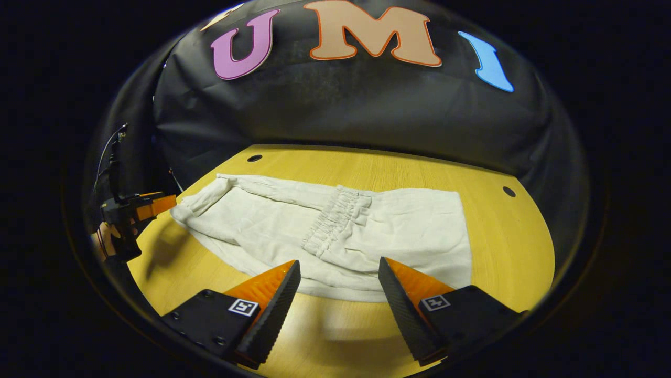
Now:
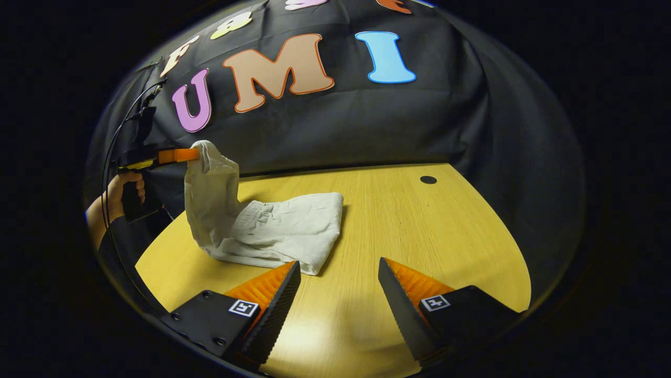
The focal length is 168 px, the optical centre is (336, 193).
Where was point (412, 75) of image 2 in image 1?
[511, 87]
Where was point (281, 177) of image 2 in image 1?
[348, 153]
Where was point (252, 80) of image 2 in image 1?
[344, 28]
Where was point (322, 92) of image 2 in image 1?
[427, 67]
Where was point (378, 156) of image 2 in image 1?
[468, 154]
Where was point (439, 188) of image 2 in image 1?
[518, 204]
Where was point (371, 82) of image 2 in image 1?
[477, 78]
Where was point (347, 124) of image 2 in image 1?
[451, 111]
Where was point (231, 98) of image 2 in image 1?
[305, 43]
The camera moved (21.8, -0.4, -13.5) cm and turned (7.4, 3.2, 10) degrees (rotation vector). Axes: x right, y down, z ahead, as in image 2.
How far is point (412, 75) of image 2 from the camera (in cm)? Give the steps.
Same point in image 1: (511, 87)
Lens distortion: too large to triangulate
Estimated depth ≈ 39.5 cm
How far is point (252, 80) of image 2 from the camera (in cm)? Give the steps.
Same point in image 1: (344, 28)
Lens distortion: too large to triangulate
Estimated depth ≈ 42.0 cm
